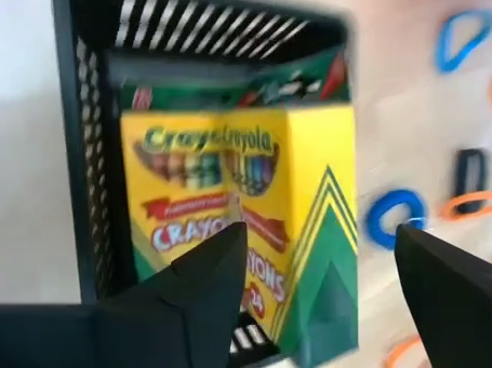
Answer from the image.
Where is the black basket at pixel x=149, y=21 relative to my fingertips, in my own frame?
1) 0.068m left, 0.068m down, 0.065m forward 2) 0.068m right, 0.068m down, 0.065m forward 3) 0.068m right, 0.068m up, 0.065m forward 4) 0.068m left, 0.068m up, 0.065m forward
4
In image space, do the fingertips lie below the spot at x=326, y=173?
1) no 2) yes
2
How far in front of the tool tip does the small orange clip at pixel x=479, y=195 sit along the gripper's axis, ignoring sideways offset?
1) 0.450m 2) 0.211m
2
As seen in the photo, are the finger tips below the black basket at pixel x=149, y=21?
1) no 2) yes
2
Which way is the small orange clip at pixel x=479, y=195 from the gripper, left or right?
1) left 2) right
2
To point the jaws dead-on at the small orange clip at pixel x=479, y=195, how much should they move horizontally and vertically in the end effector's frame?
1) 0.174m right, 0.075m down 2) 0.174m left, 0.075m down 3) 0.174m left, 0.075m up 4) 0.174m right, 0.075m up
1
